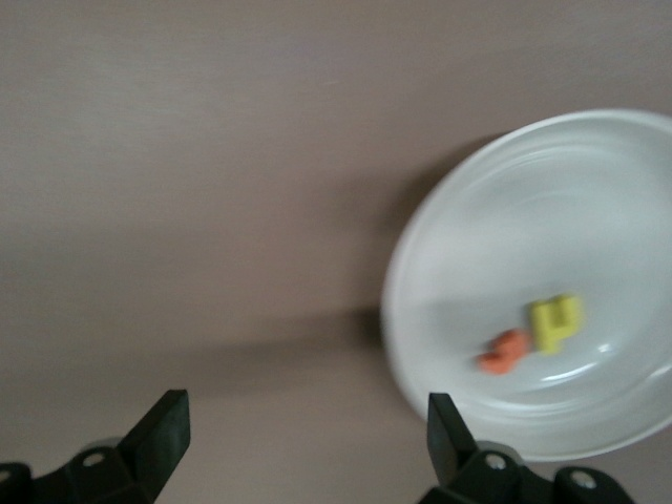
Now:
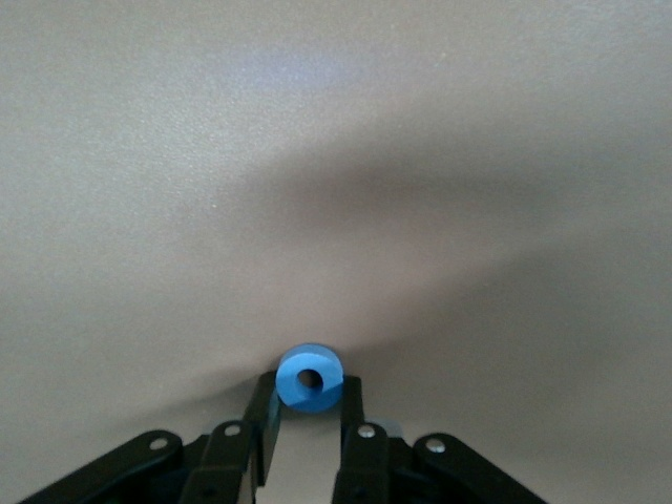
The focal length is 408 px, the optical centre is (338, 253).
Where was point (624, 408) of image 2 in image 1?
[126, 388]
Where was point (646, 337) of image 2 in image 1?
[134, 347]
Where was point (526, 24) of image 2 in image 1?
[44, 152]
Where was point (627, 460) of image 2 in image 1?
[132, 420]
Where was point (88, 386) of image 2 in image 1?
out of view
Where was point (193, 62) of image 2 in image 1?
out of view
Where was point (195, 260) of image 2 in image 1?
out of view
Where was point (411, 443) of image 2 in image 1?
on the gripper
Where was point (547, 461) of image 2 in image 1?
[82, 412]
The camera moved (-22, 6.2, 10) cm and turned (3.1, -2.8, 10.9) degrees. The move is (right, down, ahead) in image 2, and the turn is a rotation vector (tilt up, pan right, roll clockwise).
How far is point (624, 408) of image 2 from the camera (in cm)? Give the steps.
Same point in image 1: (126, 388)
Lens distortion: small
Corrected for the turn = (126, 388) rotated by (-3.1, 2.8, -10.9) degrees = (177, 446)
Shift in x = 177 - 624 = -447 px
Pixels from centre = 177 - 338 = -161 px
Depth = (focal length * move right - pixels from centre * move ahead) / shift = (408 * (-22) - (-161) * 10) / (-447) = (-8976 - (-1610)) / (-447) = -7366 / (-447) = 16.5 cm
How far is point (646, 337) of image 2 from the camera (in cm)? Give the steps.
Same point in image 1: (134, 347)
Lens distortion: small
Corrected for the turn = (134, 347) rotated by (-3.1, 2.8, -10.9) degrees = (178, 403)
Shift in x = 178 - 646 = -468 px
Pixels from centre = 178 - 338 = -160 px
Depth = (focal length * move right - pixels from centre * move ahead) / shift = (408 * (-22) - (-160) * 10) / (-468) = (-8976 - (-1600)) / (-468) = -7376 / (-468) = 15.8 cm
